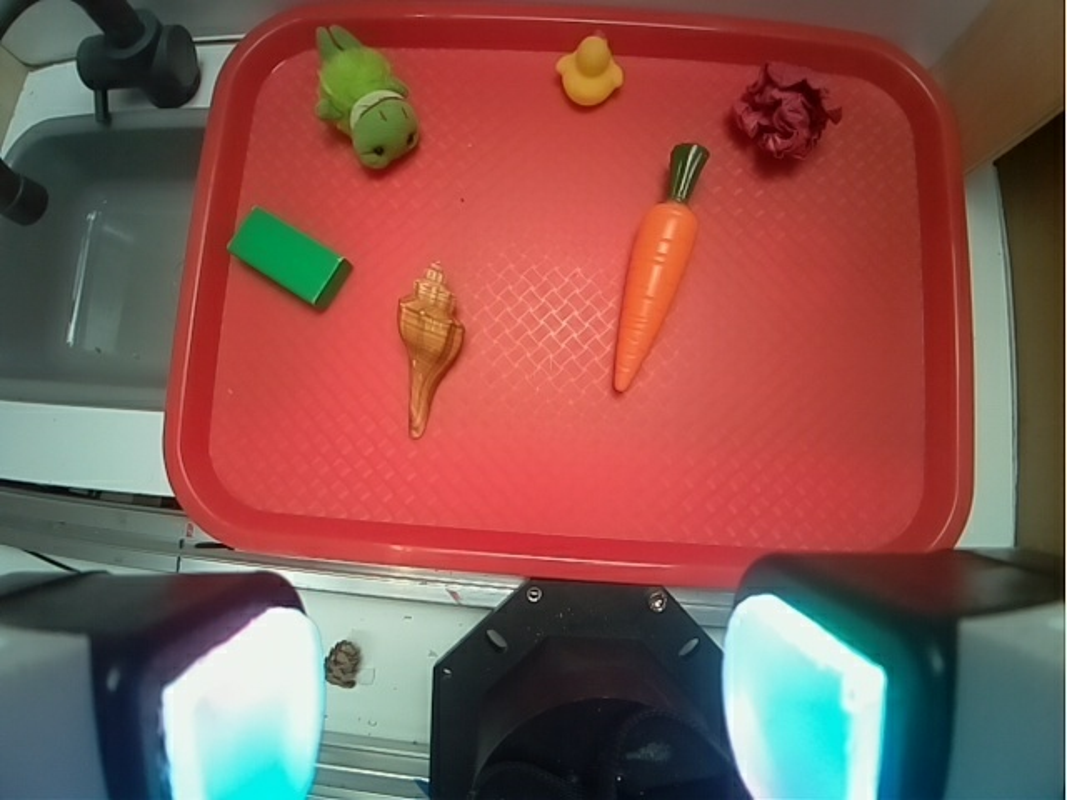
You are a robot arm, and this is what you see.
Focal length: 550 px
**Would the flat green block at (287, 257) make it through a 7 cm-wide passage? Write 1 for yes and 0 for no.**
1

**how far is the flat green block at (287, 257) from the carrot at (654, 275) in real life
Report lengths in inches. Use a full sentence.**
Measured in 3D, the distance from the carrot at (654, 275) to the flat green block at (287, 257) is 7.5 in.

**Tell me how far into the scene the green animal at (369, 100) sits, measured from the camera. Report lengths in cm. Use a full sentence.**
Seen from the camera, the green animal at (369, 100) lies at a depth of 27.2 cm.

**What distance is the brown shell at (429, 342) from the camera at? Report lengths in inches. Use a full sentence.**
Seen from the camera, the brown shell at (429, 342) lies at a depth of 10.7 in.

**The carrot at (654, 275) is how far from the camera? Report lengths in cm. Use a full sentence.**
The carrot at (654, 275) has a depth from the camera of 27.6 cm.

